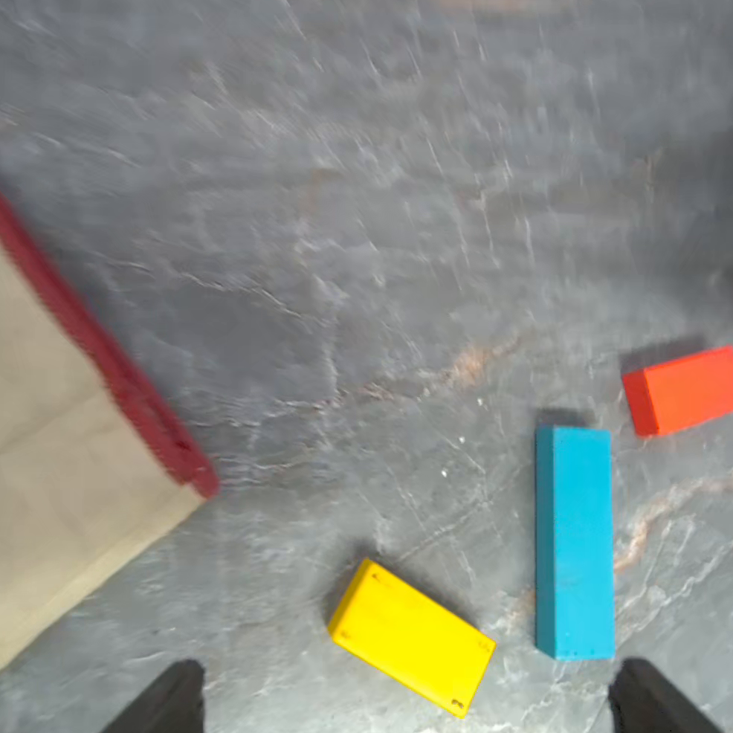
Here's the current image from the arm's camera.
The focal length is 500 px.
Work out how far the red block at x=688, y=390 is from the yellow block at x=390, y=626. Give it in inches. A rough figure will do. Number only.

7

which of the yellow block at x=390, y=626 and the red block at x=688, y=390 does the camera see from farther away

red block

